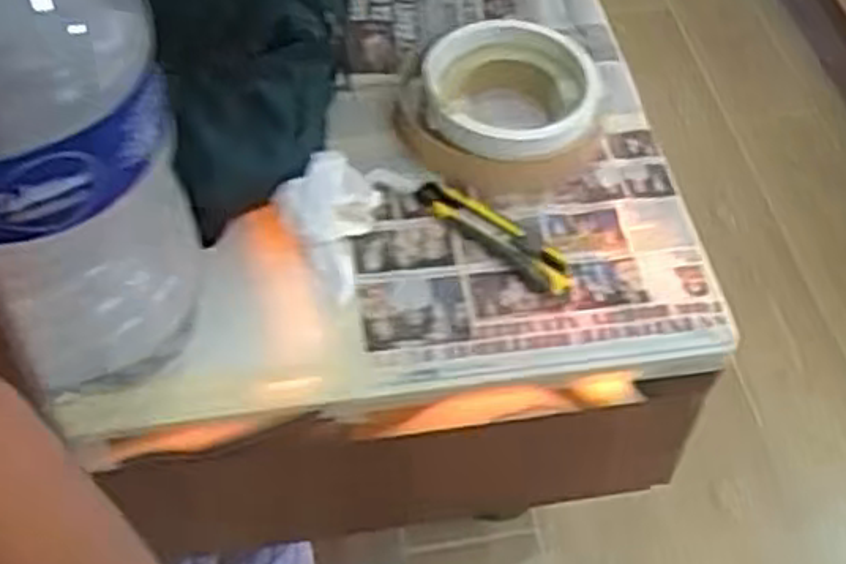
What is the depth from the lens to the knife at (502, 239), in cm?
90.7
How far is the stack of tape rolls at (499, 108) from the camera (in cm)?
98.5
